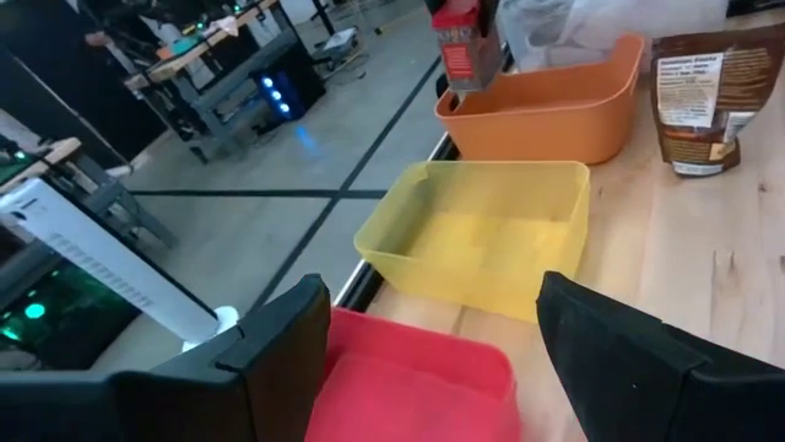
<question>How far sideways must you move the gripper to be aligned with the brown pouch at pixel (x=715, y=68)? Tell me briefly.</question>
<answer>23.2 cm to the right, more or less.</answer>
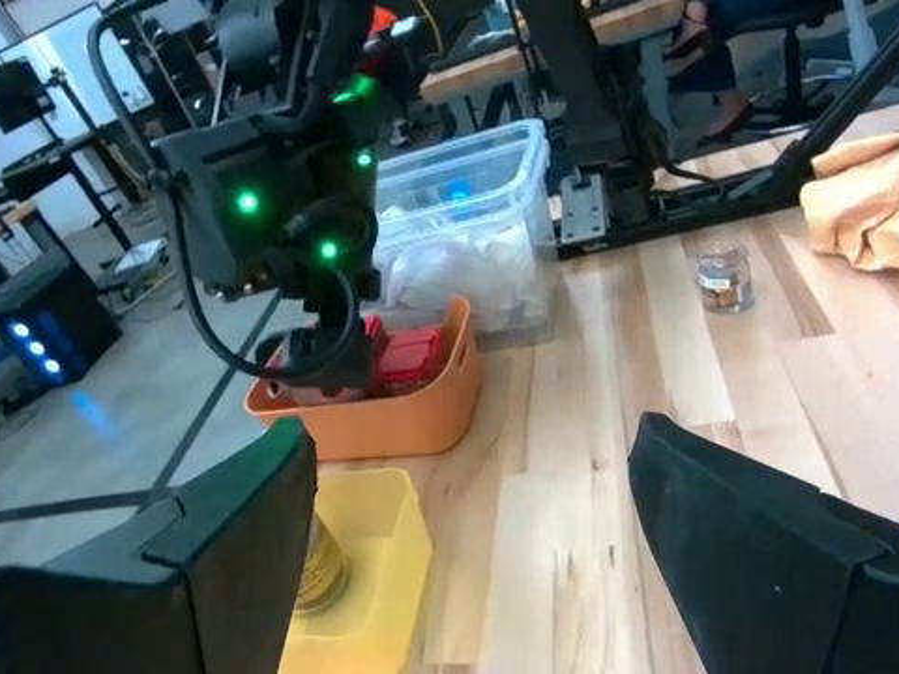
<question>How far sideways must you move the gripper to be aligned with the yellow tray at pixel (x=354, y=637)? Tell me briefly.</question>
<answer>4.6 cm to the left, more or less.</answer>
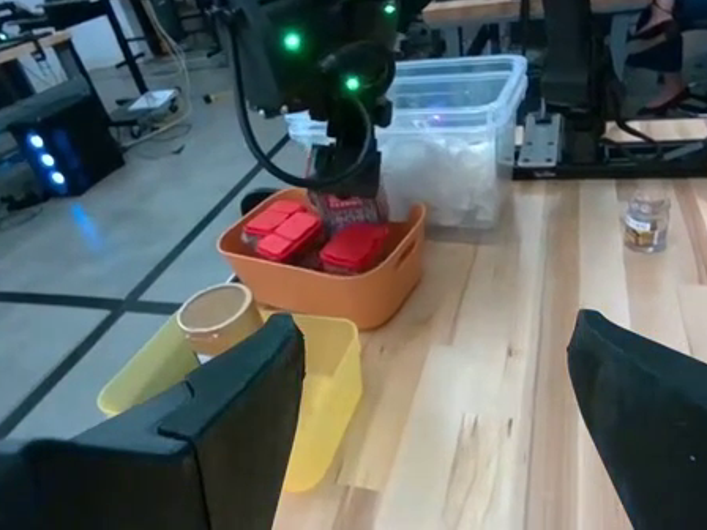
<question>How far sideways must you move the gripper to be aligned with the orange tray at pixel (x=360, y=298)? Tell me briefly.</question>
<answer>3.9 cm to the left, more or less.</answer>
